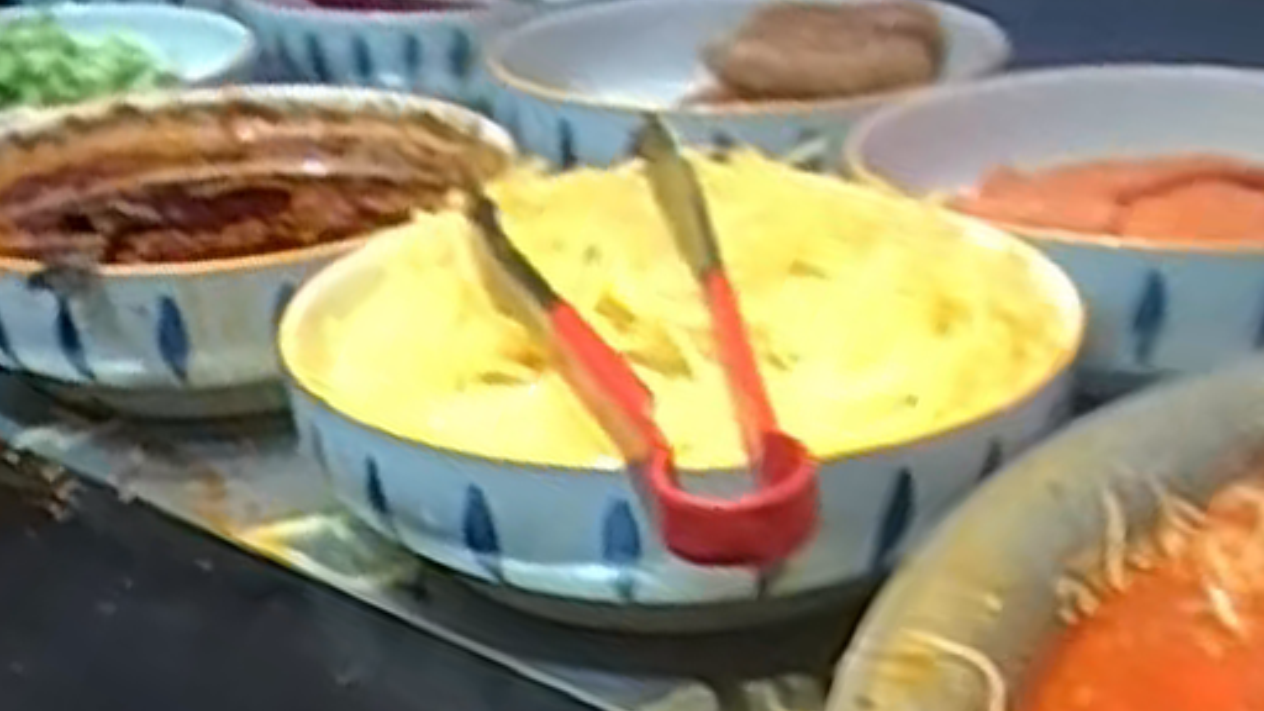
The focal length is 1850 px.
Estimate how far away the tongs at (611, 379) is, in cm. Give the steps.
Endpoints: (638, 139), (812, 533)
Real size ≈ 11.5 cm
Apparent size = √((812 - 638)² + (533 - 139)²) = 431 px
Distance from the camera = focal length × real size / apparent size = 1850 × 11.5 / 431 = 49.4 cm
